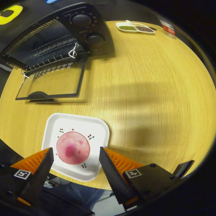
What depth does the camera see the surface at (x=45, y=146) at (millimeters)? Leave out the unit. 190
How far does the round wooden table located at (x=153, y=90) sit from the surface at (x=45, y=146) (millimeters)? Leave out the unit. 295
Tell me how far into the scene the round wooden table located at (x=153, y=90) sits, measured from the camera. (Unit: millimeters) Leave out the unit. 198
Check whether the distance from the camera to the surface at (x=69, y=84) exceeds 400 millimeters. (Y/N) N
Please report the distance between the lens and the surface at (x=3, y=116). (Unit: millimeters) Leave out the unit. 304
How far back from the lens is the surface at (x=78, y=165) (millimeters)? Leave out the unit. 177
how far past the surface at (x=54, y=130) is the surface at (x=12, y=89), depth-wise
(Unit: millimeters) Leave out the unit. 111
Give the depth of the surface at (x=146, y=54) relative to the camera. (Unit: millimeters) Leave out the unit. 215
